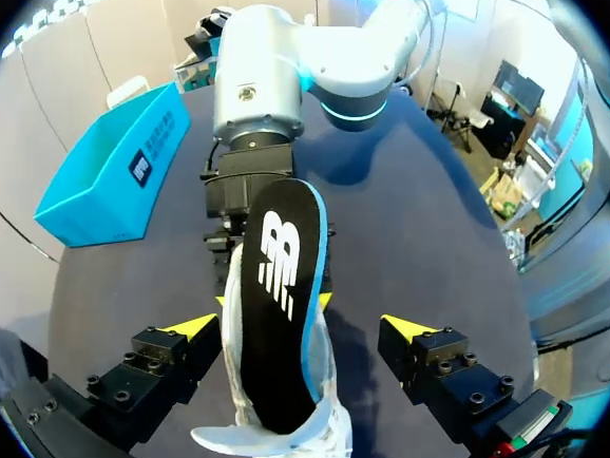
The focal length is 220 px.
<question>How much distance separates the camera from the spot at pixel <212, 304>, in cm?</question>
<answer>Its depth is about 25.9 centimetres.</answer>
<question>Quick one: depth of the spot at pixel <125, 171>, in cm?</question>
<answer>The spot at pixel <125, 171> sits about 26.5 centimetres away.</answer>
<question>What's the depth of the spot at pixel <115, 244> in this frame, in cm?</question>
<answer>The spot at pixel <115, 244> sits about 31.2 centimetres away.</answer>
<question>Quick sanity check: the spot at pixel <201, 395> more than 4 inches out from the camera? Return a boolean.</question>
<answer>true</answer>
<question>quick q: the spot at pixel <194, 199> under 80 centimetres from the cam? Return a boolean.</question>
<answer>true</answer>
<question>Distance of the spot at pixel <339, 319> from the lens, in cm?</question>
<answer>It's about 24.7 centimetres away.</answer>
